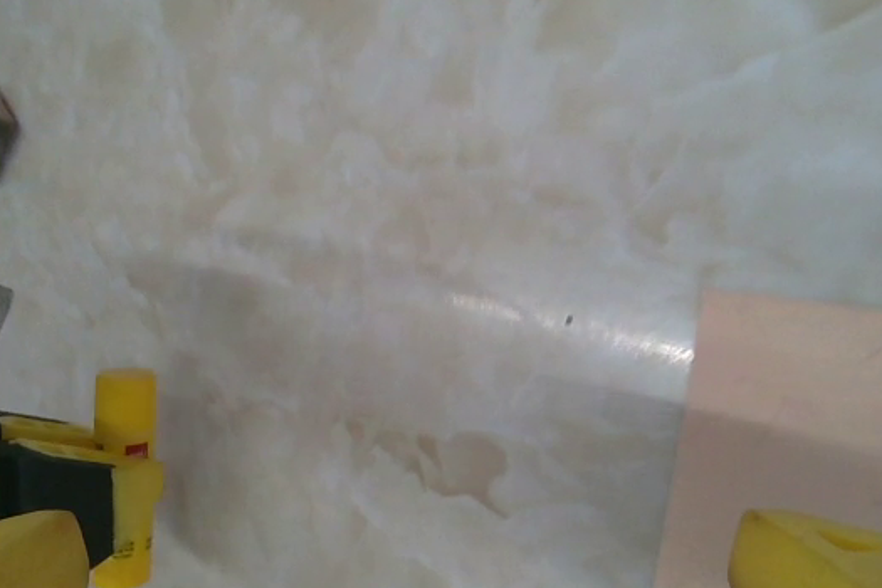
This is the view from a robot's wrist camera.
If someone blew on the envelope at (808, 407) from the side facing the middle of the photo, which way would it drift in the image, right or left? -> Right.
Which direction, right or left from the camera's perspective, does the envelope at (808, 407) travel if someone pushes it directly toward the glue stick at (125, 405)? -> Left.
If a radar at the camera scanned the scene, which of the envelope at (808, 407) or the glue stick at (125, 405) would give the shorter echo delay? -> The envelope.
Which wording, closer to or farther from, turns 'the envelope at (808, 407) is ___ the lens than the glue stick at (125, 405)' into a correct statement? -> Closer to.
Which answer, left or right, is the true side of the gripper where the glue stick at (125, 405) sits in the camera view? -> Left.
